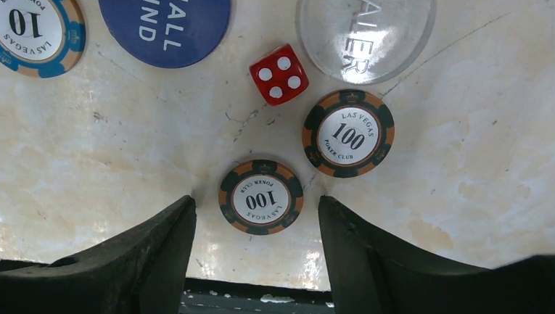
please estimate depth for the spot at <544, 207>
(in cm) It's 16.0 cm away.
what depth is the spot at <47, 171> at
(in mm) Around 140 mm.
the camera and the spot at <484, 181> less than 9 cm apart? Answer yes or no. No.
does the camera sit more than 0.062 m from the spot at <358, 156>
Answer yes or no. Yes.
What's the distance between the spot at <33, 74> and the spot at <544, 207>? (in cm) I get 24.1 cm.
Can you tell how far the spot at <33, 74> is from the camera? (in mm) Approximately 120 mm.
